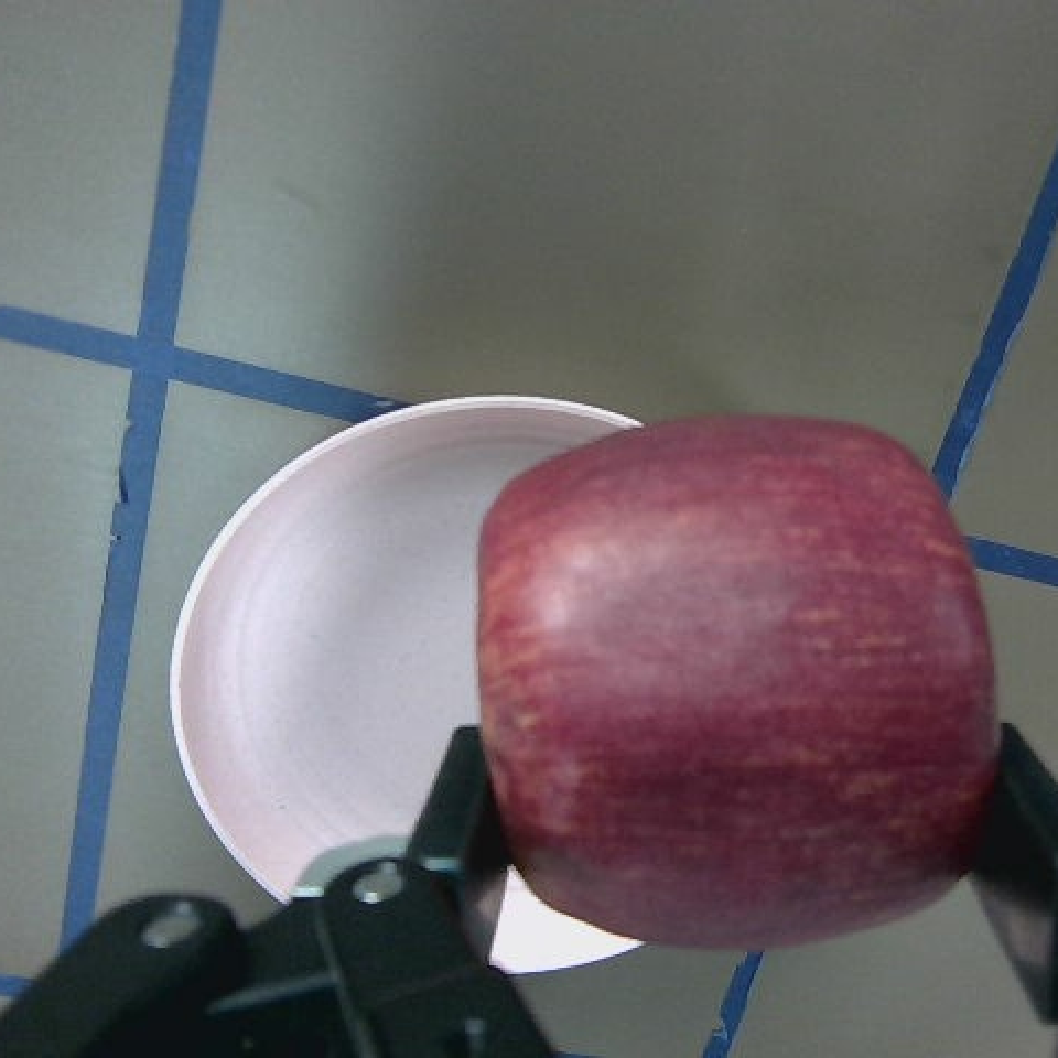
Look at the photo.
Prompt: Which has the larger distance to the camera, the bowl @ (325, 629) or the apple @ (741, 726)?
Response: bowl

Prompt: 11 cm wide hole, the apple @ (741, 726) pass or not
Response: yes

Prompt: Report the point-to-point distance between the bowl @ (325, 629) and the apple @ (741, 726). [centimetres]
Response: 23.4

